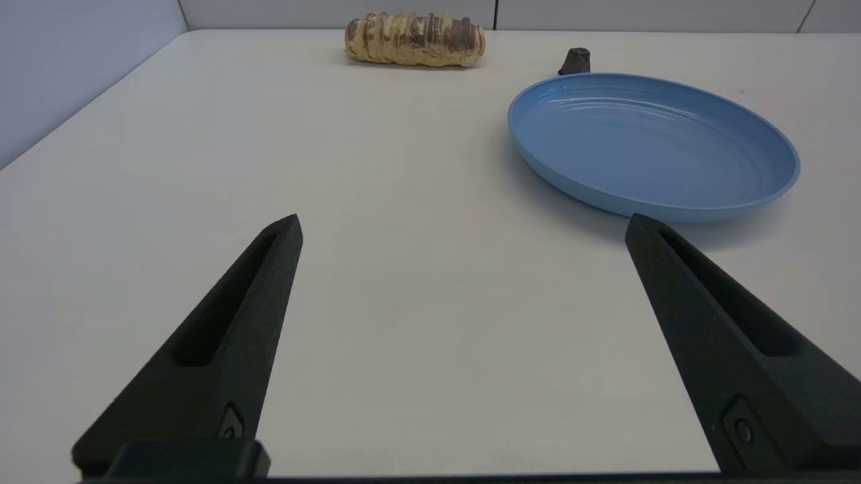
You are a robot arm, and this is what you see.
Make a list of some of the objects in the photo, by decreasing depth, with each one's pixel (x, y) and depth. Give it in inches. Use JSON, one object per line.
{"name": "yellow brown corn cob", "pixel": [430, 40], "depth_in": 17.6}
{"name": "small black object", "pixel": [577, 60], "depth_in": 17.2}
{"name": "blue plastic plate", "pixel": [626, 145], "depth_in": 13.6}
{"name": "small black object", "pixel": [764, 397], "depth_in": 2.8}
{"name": "small black object", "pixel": [209, 380], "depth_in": 2.7}

